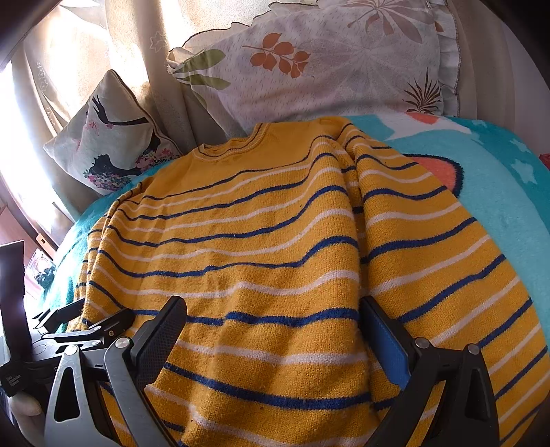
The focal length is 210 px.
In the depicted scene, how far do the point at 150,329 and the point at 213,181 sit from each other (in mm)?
212

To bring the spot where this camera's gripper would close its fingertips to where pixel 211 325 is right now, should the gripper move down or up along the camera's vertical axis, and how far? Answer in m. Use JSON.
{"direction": "down", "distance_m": 0.023}

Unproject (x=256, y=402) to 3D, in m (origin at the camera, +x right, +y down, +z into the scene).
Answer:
(-0.008, 0.087, 0.085)

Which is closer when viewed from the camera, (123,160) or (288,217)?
(288,217)

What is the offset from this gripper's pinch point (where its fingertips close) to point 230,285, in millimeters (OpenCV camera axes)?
(-30, -2, 15)

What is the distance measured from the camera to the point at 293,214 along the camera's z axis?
16.6 centimetres

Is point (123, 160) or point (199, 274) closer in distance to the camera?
point (199, 274)

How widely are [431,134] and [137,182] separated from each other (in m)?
0.570

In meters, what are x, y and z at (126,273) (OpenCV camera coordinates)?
(-0.161, 0.041, 0.192)

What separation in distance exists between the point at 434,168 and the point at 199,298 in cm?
25.4

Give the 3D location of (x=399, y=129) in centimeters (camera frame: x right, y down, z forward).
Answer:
(18.0, -15.0, 22.8)

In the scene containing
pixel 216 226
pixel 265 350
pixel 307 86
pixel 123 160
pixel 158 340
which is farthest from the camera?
pixel 123 160

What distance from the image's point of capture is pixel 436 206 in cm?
12.8

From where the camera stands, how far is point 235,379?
0.314 feet

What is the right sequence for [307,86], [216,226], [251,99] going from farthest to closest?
1. [251,99]
2. [307,86]
3. [216,226]

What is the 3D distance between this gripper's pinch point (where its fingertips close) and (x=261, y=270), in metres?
0.020

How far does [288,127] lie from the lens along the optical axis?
280 mm

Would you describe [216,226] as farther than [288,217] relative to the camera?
Yes

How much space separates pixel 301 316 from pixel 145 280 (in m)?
0.162

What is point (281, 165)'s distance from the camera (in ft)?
0.764

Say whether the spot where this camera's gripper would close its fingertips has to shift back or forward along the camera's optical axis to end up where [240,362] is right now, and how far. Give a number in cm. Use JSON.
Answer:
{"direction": "back", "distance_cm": 2.7}

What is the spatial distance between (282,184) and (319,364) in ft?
0.518

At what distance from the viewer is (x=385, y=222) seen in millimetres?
116

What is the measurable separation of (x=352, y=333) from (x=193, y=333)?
0.101 metres

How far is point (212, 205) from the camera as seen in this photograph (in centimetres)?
22.2

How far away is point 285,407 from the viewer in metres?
0.078

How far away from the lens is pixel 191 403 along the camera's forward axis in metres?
0.093
